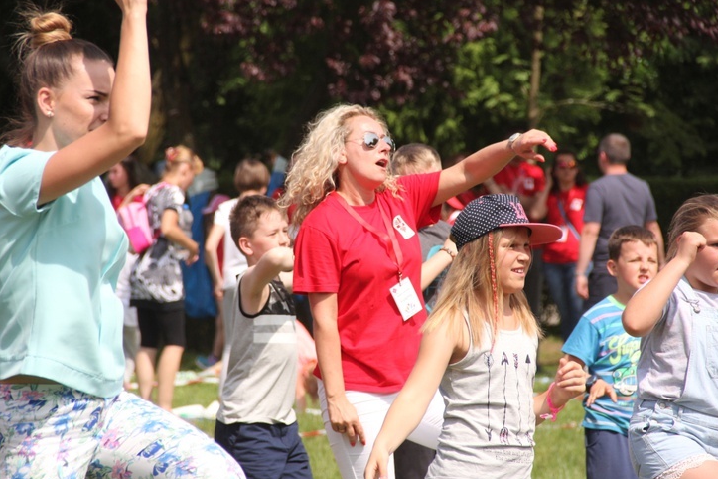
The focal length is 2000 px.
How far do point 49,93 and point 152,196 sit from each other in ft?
37.3

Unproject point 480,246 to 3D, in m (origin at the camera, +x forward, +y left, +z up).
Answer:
(7.60, -0.46, -0.03)

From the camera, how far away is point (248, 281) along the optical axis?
9.55m

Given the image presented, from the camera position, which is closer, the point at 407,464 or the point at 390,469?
the point at 390,469

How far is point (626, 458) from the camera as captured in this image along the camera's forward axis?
31.2ft

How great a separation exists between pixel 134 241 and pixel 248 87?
18350mm

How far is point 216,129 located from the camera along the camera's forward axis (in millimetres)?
40964

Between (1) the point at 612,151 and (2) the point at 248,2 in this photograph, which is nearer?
(1) the point at 612,151

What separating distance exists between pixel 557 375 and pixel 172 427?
199cm

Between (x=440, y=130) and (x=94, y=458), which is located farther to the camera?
(x=440, y=130)

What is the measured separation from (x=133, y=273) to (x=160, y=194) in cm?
79

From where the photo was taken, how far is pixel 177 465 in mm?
5780

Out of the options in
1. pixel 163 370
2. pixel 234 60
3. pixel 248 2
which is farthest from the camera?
pixel 234 60

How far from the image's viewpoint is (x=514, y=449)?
286 inches

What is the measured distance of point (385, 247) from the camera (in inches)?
334

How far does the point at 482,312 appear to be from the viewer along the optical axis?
7.49 m

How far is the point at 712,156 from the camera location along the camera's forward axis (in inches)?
1471

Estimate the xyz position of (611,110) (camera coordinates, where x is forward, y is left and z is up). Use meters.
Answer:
(35.04, -4.42, 2.25)

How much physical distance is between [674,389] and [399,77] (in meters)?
14.9

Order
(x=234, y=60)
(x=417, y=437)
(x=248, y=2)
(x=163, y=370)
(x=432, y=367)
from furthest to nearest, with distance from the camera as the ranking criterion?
(x=234, y=60) > (x=248, y=2) > (x=163, y=370) > (x=417, y=437) > (x=432, y=367)

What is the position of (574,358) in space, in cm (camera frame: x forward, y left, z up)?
(964, -104, -57)

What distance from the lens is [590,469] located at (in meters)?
9.59

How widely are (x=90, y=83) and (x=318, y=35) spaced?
1900cm
